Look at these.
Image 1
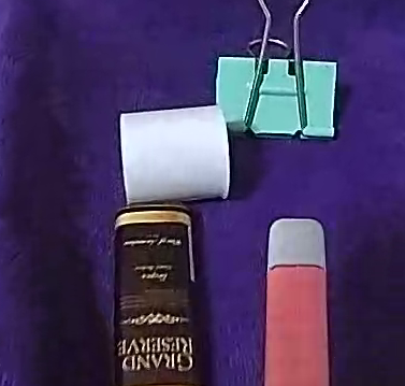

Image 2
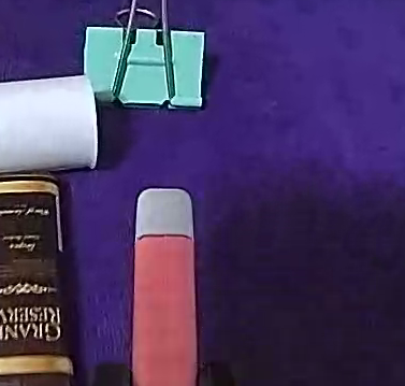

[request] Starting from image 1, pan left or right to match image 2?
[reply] Right.
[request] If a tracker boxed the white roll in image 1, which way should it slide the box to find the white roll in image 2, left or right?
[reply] Left.
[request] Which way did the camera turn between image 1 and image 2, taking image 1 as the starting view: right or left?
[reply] Right.
